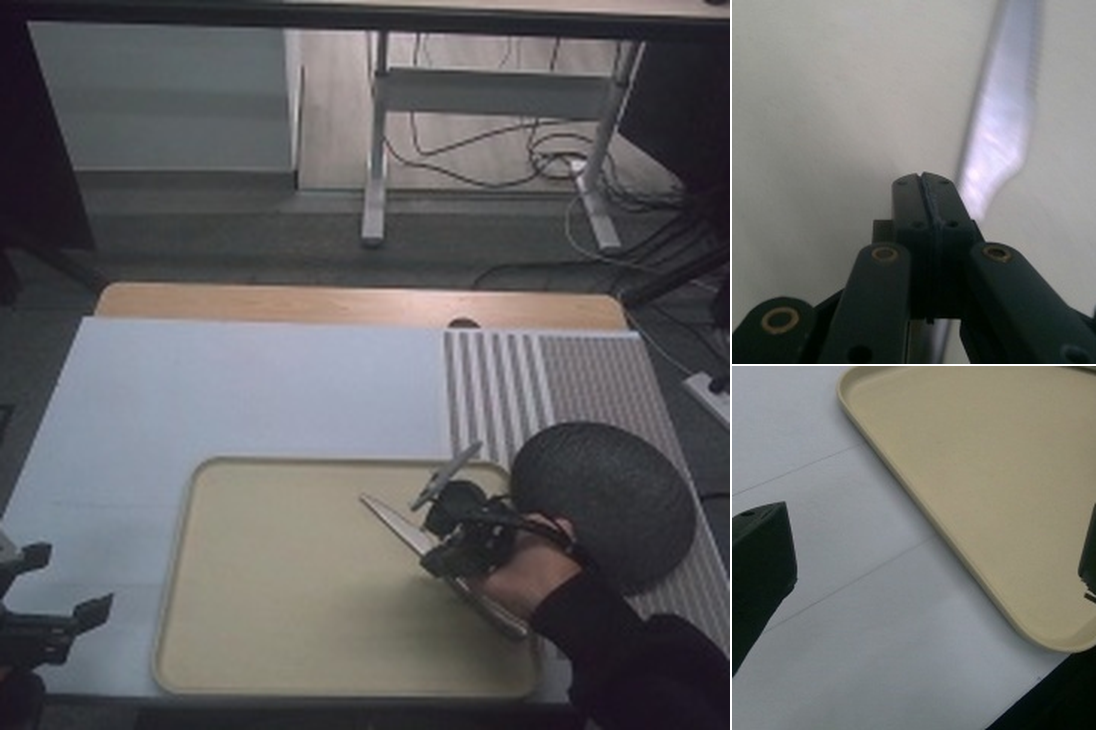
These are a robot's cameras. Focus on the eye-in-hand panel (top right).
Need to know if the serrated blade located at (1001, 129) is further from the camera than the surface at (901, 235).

Yes.

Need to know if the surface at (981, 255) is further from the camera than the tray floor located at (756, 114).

No.

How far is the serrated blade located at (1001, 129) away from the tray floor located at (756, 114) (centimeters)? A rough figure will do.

Roughly 10 centimeters.

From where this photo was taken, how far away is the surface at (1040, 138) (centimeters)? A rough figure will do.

It's about 13 centimeters away.

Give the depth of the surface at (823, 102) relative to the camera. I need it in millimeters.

About 135 millimeters.

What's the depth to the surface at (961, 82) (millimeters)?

Approximately 134 millimeters.

